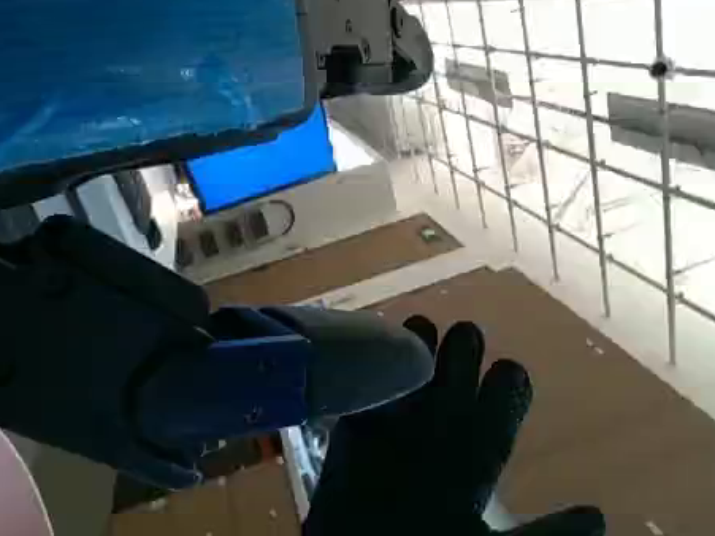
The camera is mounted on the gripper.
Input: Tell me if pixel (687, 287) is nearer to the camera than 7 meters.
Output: yes
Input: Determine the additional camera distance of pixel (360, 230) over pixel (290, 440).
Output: 2.25 meters
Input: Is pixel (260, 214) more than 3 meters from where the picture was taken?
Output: yes
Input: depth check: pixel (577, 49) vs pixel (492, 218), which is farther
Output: pixel (492, 218)
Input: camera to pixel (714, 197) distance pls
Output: 3.24 meters
